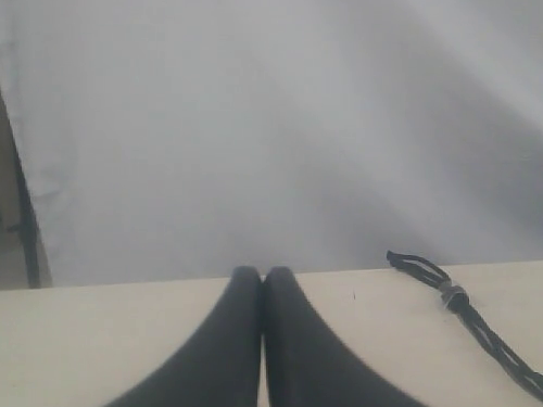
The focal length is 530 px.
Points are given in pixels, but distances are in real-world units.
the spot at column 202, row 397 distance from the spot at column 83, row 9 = 75.5 centimetres
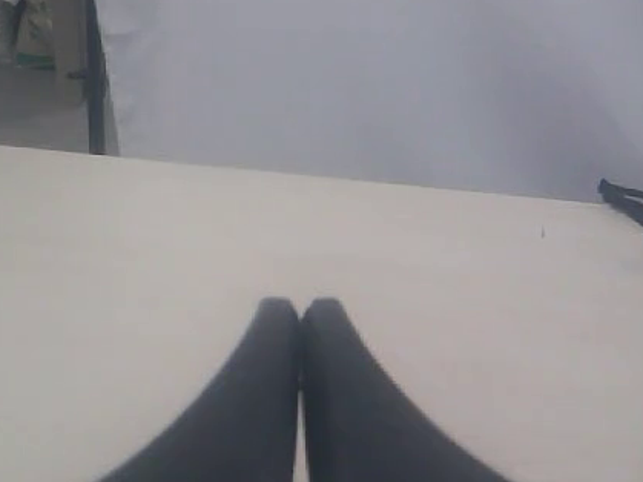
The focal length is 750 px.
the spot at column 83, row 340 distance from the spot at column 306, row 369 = 38.4 centimetres
